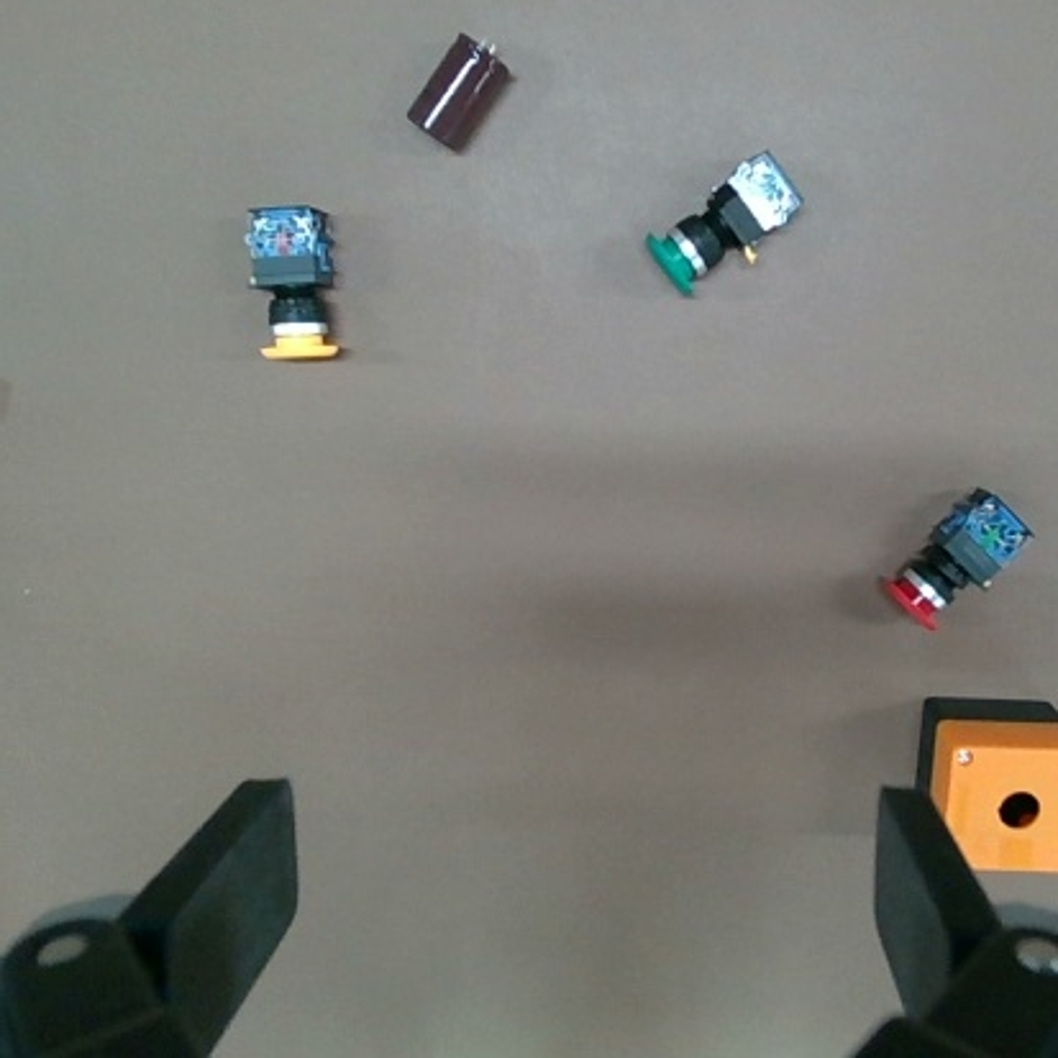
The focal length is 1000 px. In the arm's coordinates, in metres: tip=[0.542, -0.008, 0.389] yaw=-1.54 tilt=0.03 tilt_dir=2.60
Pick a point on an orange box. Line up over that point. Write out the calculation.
Orange box: pixel (1008, 774)
Going straight down, the gripper lands at: (646, 453)
Offset right in the picture ≈ 0.191 m
Offset up in the picture ≈ -0.169 m
Picture right, in the arm's axes = (cos(yaw), sin(yaw)) = (cos(-1.54), sin(-1.54)) = (0.031, -1.000)
Picture up, in the arm's axes = (-sin(yaw), cos(yaw)) = (1.000, 0.031)
Move = offset right * picture right + offset up * picture up = 0.191 * (0.031, -1.000) + (-0.169) * (1.000, 0.031) = (-0.163, -0.196) m
Target = tip + move = (0.542, -0.008) + (-0.163, -0.196) = (0.379, -0.204) m
Distance to move = sqrt((-0.163)^2 + (-0.196)^2) = 0.255 m
Lined up before the move (within 0.02 m)? 0.255 >= 0.02, so no
